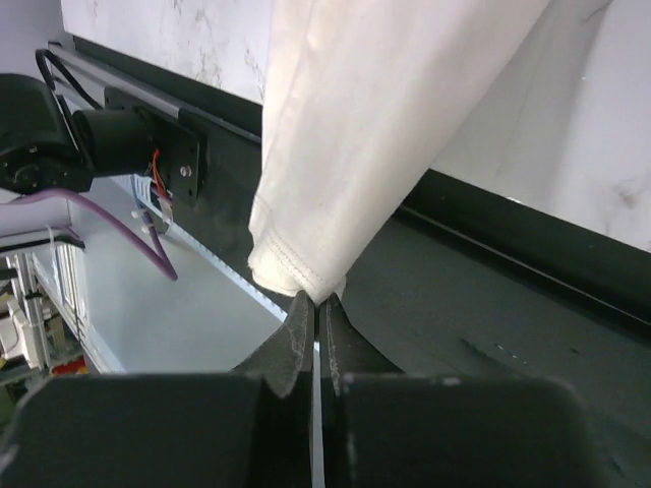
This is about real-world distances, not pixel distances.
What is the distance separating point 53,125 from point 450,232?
1.003 feet

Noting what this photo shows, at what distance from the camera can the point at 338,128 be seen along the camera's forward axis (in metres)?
0.16

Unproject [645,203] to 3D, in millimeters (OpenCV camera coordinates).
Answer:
(124, -16, 152)

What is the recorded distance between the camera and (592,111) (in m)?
0.16

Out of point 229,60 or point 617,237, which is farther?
point 229,60

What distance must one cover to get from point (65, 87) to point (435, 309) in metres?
0.59

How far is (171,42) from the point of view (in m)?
0.35

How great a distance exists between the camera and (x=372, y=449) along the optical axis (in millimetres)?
30

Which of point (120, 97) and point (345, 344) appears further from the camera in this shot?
point (120, 97)

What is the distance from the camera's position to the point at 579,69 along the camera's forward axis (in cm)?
15.6

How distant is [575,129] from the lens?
0.16m

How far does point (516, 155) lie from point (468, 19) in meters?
0.07

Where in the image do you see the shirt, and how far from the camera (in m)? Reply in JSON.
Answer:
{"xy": [366, 122], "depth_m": 0.152}

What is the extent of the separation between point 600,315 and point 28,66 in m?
0.72

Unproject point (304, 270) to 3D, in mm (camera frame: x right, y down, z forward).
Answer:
(-7, 9, 145)

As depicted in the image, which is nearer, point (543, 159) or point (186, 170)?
point (543, 159)

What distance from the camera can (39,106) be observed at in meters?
0.30

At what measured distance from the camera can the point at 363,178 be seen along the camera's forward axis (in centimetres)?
14.7
